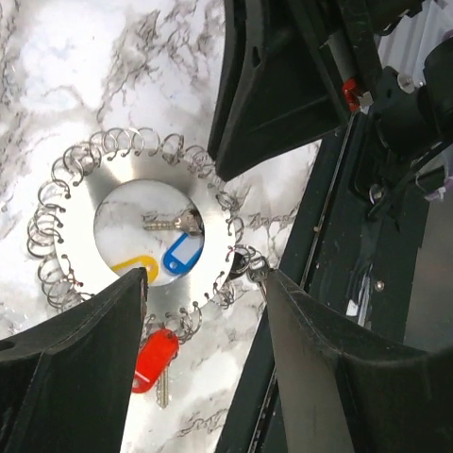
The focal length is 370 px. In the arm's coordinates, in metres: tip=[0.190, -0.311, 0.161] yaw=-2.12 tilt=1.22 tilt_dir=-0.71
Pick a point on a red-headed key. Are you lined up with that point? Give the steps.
Red-headed key: at (160, 348)
Where the gripper would land if lowered vertically: (135, 310)
Gap right in the picture ≈ 0.018 m
Gap up in the picture ≈ -0.028 m
Picture right, in the arm's axes = (cos(yaw), sin(yaw)) = (cos(-2.12), sin(-2.12)) = (-0.522, -0.853)
Picture up, in the arm's axes = (-sin(yaw), cos(yaw)) = (0.853, -0.522)
Move = gap right · picture right + gap up · picture up = 0.018 · (-0.522, -0.853) + (-0.028) · (0.853, -0.522) = (-0.033, -0.001) m
Target = tip + move = (0.190, -0.311) + (-0.033, -0.001) = (0.157, -0.312) m
Length of the move = √((-0.033)² + (-0.001)²) = 0.033 m
Lined up (within 0.02 m)? 0.033 ≥ 0.02, so no
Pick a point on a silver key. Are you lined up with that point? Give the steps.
Silver key: at (188, 222)
Where the gripper would land if lowered vertically: (135, 310)
Gap right in the picture ≈ 0.038 m
Gap up in the picture ≈ 0.074 m
Picture right, in the arm's axes = (cos(yaw), sin(yaw)) = (cos(-2.12), sin(-2.12)) = (-0.522, -0.853)
Picture up, in the arm's axes = (-sin(yaw), cos(yaw)) = (0.853, -0.522)
Move = gap right · picture right + gap up · picture up = 0.038 · (-0.522, -0.853) + 0.074 · (0.853, -0.522) = (0.043, -0.071) m
Target = tip + move = (0.190, -0.311) + (0.043, -0.071) = (0.233, -0.382) m
Length of the move = √(0.043² + (-0.071)²) = 0.083 m
Lined up (within 0.02 m)? 0.083 ≥ 0.02, so no
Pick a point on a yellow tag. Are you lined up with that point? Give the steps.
Yellow tag: at (153, 266)
Where the gripper would land if lowered vertically: (135, 310)
Gap right in the picture ≈ 0.011 m
Gap up in the picture ≈ 0.034 m
Picture right, in the arm's axes = (cos(yaw), sin(yaw)) = (cos(-2.12), sin(-2.12)) = (-0.522, -0.853)
Picture up, in the arm's axes = (-sin(yaw), cos(yaw)) = (0.853, -0.522)
Move = gap right · picture right + gap up · picture up = 0.011 · (-0.522, -0.853) + 0.034 · (0.853, -0.522) = (0.023, -0.027) m
Target = tip + move = (0.190, -0.311) + (0.023, -0.027) = (0.213, -0.338) m
Length of the move = √(0.023² + (-0.027)²) = 0.035 m
Lined up (within 0.02 m)? 0.035 ≥ 0.02, so no
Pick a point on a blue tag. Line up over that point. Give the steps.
Blue tag: at (182, 255)
Where the gripper would land if lowered vertically: (135, 310)
Gap right in the picture ≈ 0.034 m
Gap up in the picture ≈ 0.044 m
Picture right, in the arm's axes = (cos(yaw), sin(yaw)) = (cos(-2.12), sin(-2.12)) = (-0.522, -0.853)
Picture up, in the arm's axes = (-sin(yaw), cos(yaw)) = (0.853, -0.522)
Move = gap right · picture right + gap up · picture up = 0.034 · (-0.522, -0.853) + 0.044 · (0.853, -0.522) = (0.020, -0.052) m
Target = tip + move = (0.190, -0.311) + (0.020, -0.052) = (0.210, -0.363) m
Length of the move = √(0.020² + (-0.052)²) = 0.056 m
Lined up before the move (within 0.02 m)? 0.056 ≥ 0.02, so no
